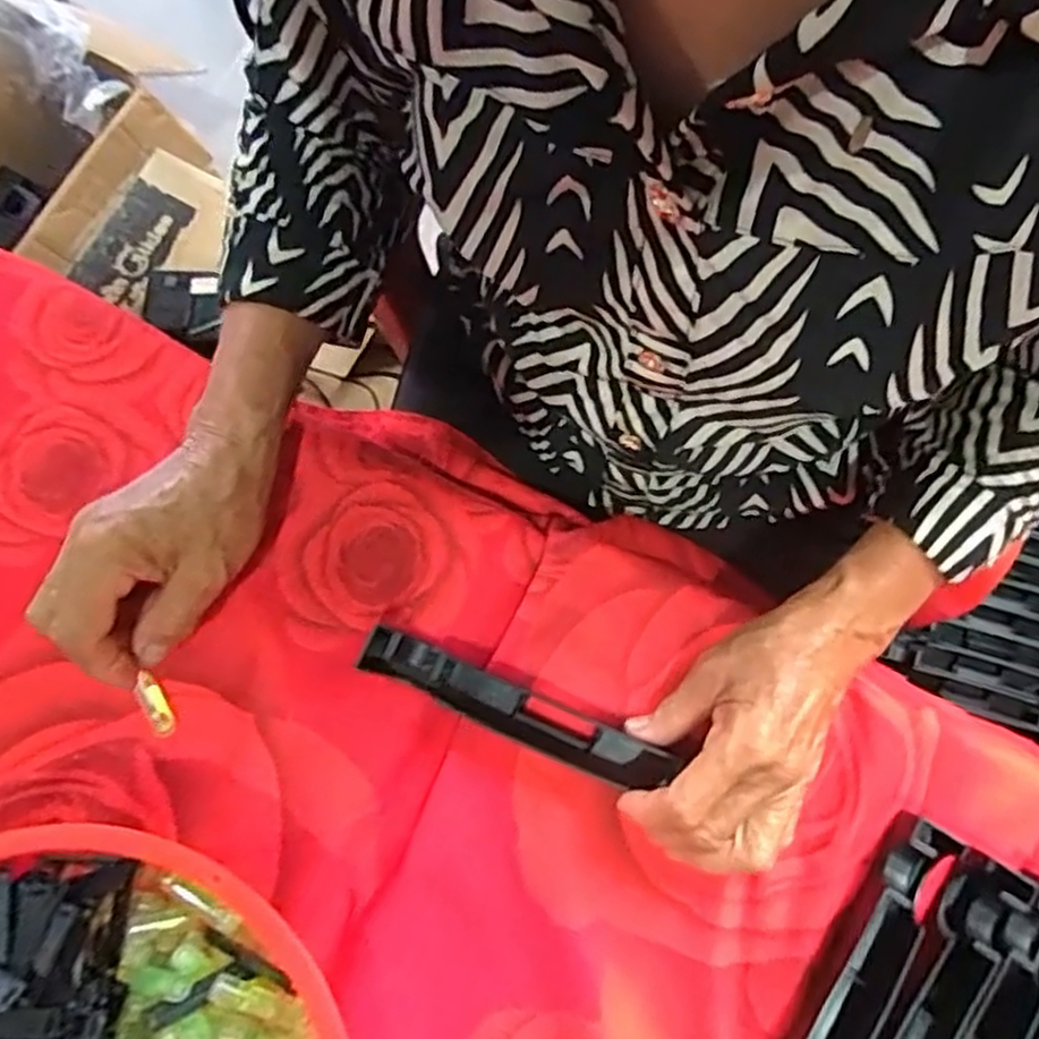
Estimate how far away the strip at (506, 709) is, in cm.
38.2
